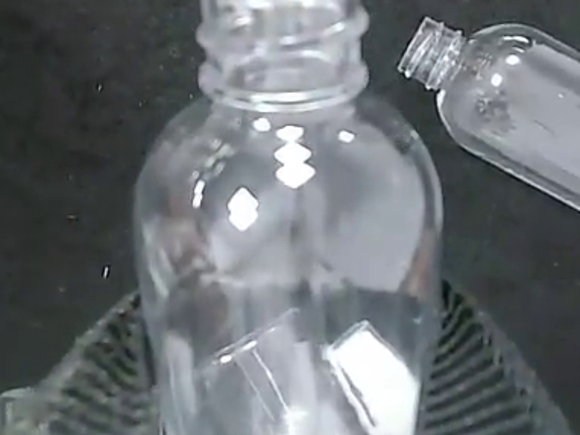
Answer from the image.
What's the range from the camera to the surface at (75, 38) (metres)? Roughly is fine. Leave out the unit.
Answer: 0.25
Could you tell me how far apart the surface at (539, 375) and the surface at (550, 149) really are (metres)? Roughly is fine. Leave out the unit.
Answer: 0.08
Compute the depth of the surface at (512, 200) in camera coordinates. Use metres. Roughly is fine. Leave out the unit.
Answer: 0.24
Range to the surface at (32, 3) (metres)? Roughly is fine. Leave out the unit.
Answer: 0.25
